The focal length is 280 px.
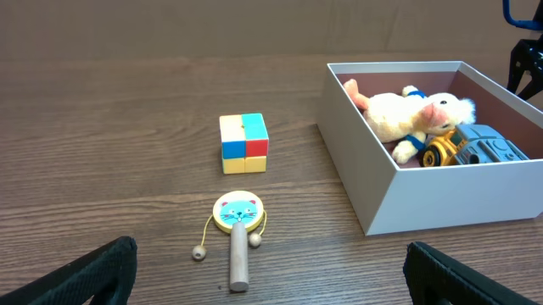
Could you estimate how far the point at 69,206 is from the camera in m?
0.277

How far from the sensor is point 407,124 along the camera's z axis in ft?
1.086

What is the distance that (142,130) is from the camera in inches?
14.82

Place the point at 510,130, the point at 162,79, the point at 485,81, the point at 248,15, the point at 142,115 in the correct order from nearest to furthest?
the point at 510,130 → the point at 485,81 → the point at 142,115 → the point at 162,79 → the point at 248,15

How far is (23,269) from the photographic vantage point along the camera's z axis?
22.8 centimetres

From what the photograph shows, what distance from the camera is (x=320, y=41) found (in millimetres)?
582

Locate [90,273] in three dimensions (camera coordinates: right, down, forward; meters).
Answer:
(-0.048, 0.031, 0.072)

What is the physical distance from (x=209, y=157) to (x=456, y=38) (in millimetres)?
638

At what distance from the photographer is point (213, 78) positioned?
49.5 centimetres

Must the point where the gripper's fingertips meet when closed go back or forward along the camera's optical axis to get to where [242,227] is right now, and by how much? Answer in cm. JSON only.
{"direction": "forward", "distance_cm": 15.6}

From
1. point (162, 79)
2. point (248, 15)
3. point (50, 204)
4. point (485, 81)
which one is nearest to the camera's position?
point (50, 204)

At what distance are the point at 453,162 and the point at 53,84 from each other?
0.600 metres

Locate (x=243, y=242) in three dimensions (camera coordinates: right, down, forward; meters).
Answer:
(-0.024, 0.078, 0.240)

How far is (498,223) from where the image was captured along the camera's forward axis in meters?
0.283

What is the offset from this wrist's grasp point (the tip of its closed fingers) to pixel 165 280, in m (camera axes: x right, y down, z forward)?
(-0.087, 0.071, 0.132)

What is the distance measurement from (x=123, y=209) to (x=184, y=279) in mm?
103

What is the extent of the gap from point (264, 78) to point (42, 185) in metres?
0.357

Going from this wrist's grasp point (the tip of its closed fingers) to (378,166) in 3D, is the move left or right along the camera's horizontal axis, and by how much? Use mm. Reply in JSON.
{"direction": "right", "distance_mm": 91}

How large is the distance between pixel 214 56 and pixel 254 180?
1.171 feet

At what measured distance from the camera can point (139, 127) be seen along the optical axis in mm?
379

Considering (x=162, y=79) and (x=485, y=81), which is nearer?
(x=485, y=81)

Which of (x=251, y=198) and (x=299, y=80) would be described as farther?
(x=299, y=80)

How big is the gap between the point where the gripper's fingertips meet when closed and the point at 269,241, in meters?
0.171

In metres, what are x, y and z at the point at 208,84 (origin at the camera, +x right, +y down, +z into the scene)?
(-0.110, -0.121, 0.478)

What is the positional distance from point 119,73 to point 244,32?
0.248 meters

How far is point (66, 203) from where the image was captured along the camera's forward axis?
0.280 m

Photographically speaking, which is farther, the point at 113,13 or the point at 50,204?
the point at 113,13
